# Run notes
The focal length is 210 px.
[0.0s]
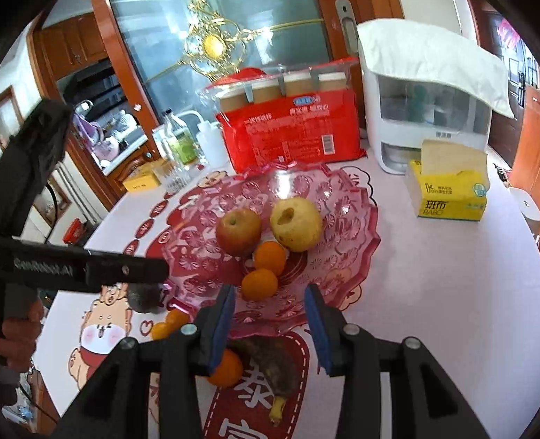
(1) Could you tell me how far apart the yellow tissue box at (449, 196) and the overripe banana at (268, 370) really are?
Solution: Around 32.5 cm.
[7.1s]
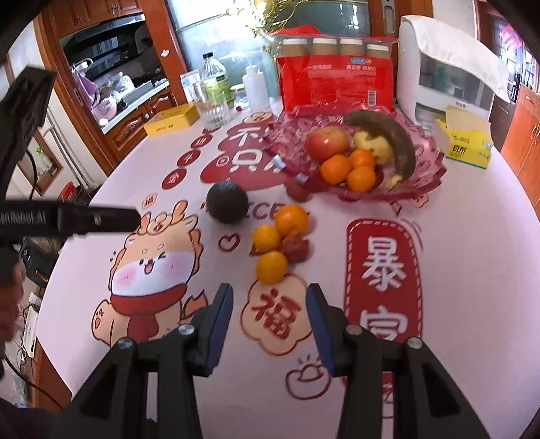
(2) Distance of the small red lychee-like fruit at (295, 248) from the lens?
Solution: Around 22.4 cm.
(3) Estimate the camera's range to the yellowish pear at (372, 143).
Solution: Around 28.3 cm.
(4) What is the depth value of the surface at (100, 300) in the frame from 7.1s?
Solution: Around 24.3 cm.
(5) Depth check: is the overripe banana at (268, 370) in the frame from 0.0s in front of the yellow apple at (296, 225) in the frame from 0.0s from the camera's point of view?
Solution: Yes.
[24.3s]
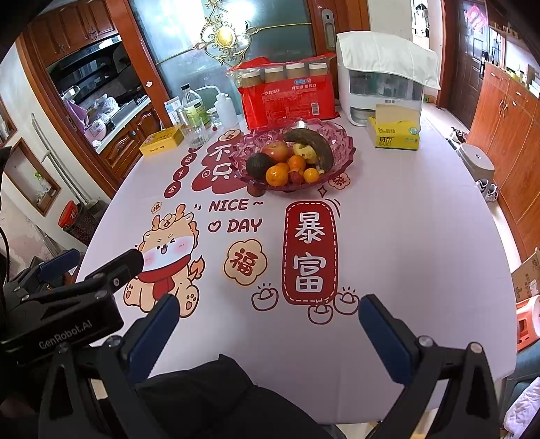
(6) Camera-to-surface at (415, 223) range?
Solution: Around 35.0 cm.
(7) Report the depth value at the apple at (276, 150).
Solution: Around 46.1 cm.
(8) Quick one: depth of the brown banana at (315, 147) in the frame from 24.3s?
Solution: Around 41.9 cm.
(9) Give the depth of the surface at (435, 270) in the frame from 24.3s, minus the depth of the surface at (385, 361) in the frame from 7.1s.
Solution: 22.8 cm.
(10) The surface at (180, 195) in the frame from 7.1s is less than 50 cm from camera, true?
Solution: Yes.
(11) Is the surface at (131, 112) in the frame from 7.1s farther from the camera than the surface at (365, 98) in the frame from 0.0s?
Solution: Yes.
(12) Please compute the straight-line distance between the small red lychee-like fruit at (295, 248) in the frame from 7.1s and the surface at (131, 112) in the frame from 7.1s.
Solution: Around 161.2 cm.
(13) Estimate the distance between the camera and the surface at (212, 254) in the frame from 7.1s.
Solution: Around 26.6 cm.
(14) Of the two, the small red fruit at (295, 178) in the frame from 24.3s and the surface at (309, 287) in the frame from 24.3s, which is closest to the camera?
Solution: The surface at (309, 287) in the frame from 24.3s.
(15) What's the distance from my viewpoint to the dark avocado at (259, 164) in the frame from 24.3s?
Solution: Around 40.5 cm.
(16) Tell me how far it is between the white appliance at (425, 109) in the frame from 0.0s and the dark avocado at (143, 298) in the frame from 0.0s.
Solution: Around 52.7 cm.
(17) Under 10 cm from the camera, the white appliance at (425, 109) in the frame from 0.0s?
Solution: No.
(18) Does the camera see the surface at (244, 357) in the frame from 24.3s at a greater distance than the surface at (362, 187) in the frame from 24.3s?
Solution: No.
